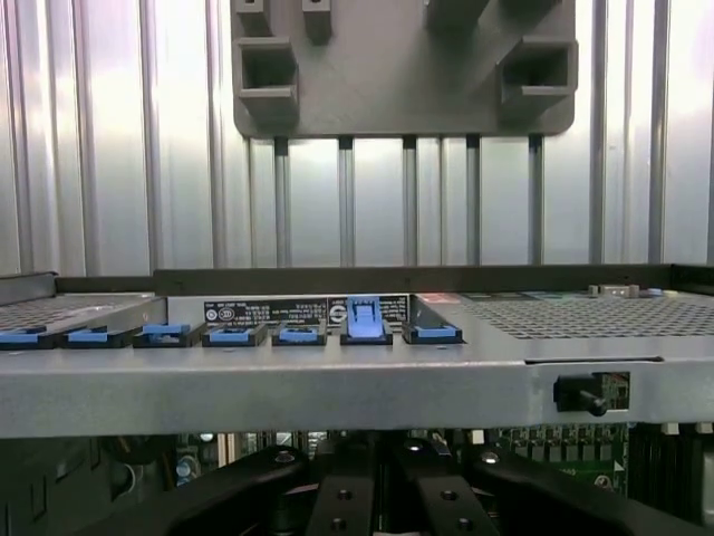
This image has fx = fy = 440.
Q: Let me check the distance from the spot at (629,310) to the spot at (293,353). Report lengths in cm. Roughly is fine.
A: 15
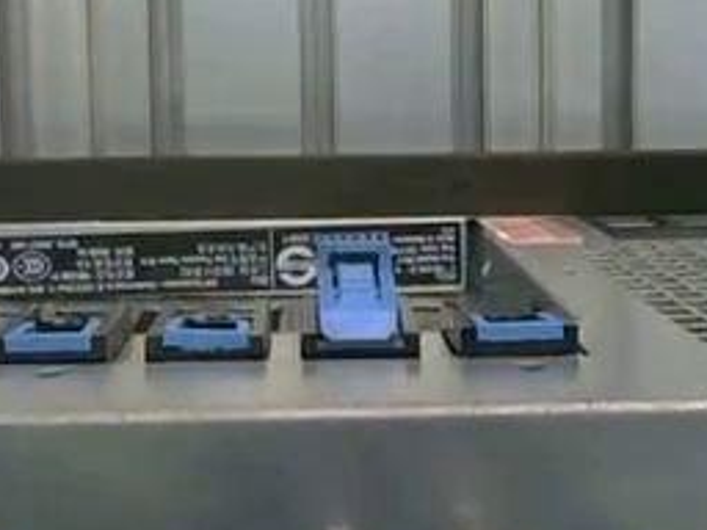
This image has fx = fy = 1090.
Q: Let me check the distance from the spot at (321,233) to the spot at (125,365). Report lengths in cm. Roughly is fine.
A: 13
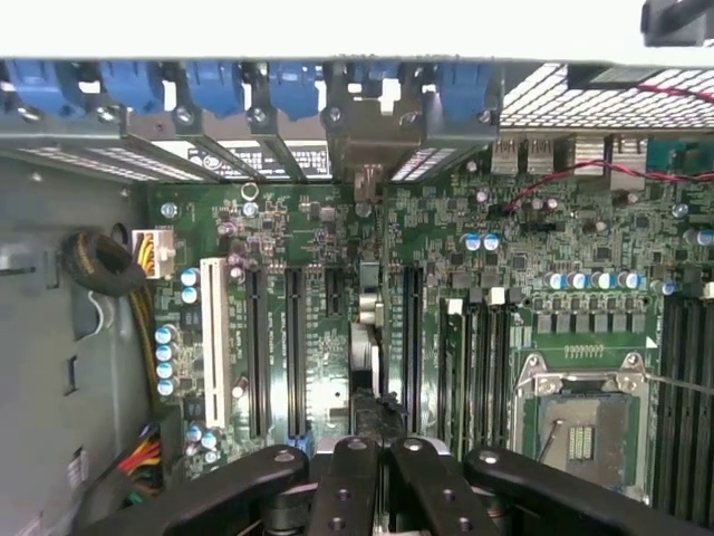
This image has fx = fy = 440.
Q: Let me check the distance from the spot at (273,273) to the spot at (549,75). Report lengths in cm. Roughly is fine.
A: 15
